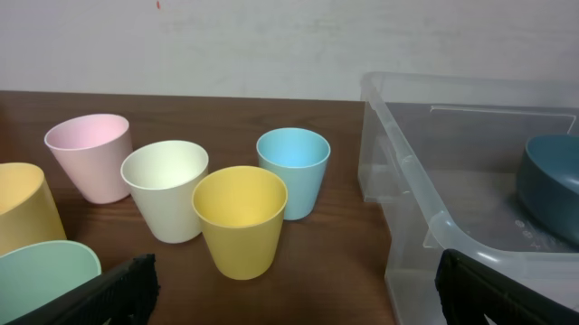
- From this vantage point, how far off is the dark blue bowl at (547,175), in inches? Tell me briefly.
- 11.8 in, roughly.
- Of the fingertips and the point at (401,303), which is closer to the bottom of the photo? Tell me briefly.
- The point at (401,303) is closer to the bottom edge than the fingertips.
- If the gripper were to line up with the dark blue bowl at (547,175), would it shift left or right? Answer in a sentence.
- The answer is right.
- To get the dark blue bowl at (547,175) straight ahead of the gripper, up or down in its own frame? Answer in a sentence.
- You'd move down.
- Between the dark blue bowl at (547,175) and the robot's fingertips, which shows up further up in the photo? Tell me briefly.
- In the photo, the dark blue bowl at (547,175) appears further up.
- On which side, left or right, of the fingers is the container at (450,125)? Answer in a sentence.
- Pretty sure it's right.
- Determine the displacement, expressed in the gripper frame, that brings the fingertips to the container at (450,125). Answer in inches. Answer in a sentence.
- Using the gripper's own axes, the move from the fingertips to the container at (450,125) is 8.1 in to the right, 2.0 in down and 11.4 in forward.
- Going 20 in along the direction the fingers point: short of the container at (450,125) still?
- no
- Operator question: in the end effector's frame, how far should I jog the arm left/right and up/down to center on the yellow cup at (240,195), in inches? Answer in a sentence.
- It's 1.9 in to the left and 3.1 in down.
